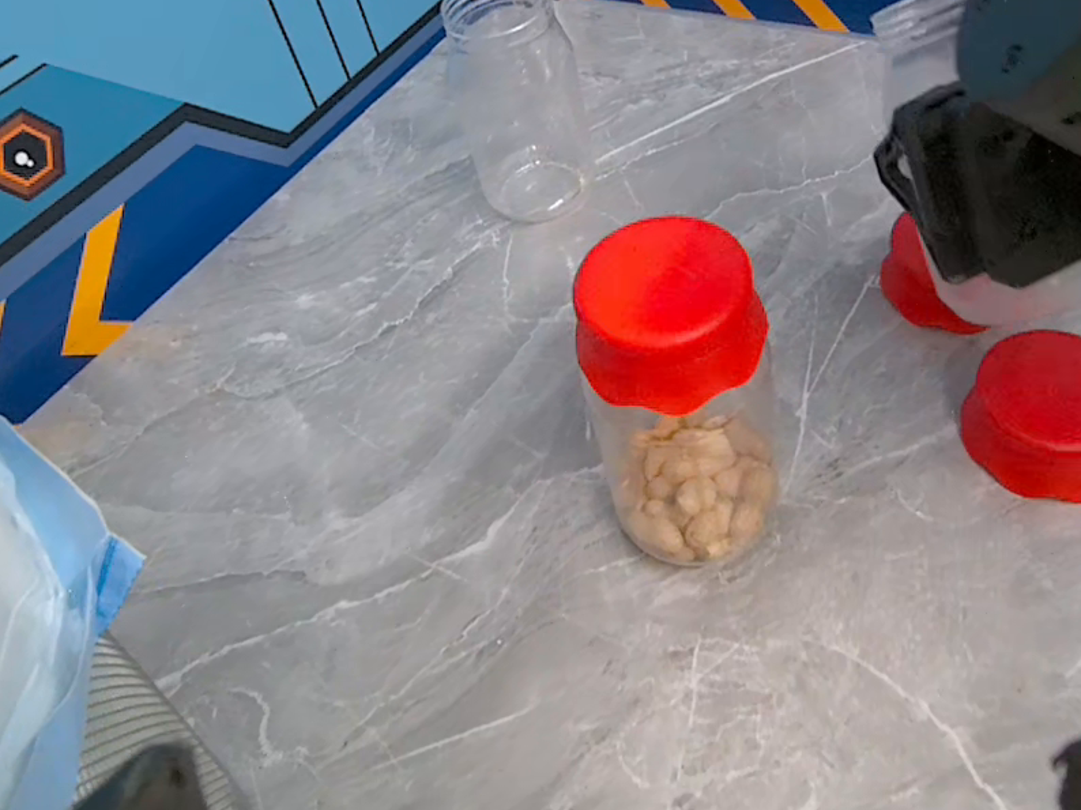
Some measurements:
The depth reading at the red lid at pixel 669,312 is 31.5 centimetres.
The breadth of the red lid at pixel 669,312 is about 6.5 centimetres.
